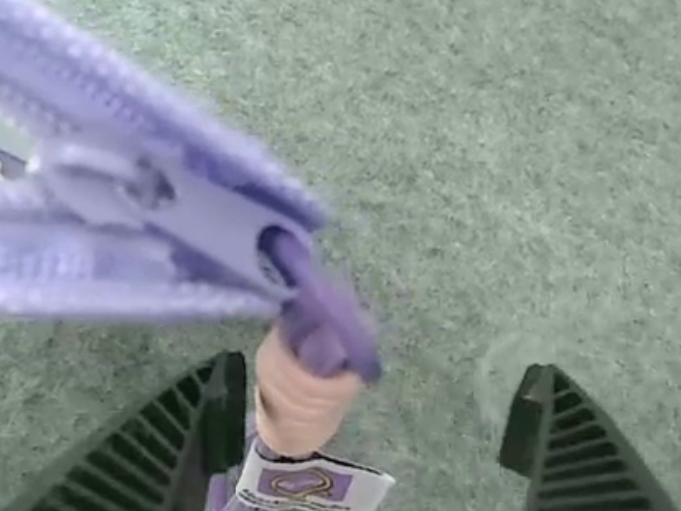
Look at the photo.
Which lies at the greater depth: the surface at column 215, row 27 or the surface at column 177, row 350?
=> the surface at column 215, row 27
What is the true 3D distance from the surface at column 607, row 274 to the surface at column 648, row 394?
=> around 4.6 centimeters
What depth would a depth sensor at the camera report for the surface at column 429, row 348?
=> around 26.3 centimeters
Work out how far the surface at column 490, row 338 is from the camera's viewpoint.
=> around 26.8 centimeters
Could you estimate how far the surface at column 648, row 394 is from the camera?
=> around 26.5 centimeters
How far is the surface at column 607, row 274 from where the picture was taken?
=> around 28.6 centimeters
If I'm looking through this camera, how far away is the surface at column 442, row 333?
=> around 26.6 centimeters
